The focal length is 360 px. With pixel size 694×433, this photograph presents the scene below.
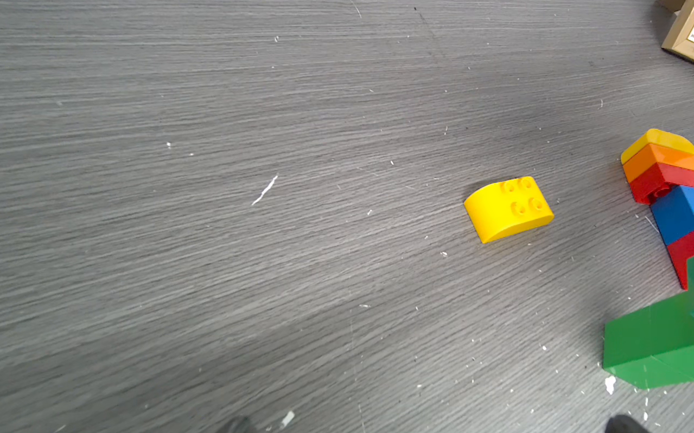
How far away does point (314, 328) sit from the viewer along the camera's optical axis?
192mm

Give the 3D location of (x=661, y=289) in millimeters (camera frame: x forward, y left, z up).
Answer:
(238, -244, -53)

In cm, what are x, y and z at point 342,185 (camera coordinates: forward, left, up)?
(23.8, 0.0, 1.8)

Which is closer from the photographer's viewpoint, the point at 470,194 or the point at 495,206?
the point at 495,206

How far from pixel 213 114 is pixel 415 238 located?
144 mm

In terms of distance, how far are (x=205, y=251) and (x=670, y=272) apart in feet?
1.103

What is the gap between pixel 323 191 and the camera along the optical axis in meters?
0.234

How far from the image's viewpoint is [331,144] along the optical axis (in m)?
0.253

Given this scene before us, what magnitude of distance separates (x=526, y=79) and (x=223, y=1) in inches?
10.48

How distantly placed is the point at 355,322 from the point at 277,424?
56 mm

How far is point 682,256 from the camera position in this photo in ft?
0.793

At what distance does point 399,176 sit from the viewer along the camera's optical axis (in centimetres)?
25.0

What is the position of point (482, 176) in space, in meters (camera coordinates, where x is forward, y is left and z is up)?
(0.263, -0.104, 0.029)

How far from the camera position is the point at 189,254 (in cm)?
20.3

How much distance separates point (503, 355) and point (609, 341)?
0.075 meters

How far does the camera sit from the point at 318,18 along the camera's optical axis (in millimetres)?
317

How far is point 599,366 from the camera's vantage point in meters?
0.201

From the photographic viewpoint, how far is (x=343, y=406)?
0.176m

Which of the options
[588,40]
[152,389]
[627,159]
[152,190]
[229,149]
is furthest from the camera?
[588,40]

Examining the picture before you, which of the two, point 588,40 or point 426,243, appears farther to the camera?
point 588,40

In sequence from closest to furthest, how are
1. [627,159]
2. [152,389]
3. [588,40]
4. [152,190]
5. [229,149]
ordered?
[152,389], [152,190], [229,149], [627,159], [588,40]

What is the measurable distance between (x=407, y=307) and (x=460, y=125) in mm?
155

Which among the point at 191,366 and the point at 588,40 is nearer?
the point at 191,366
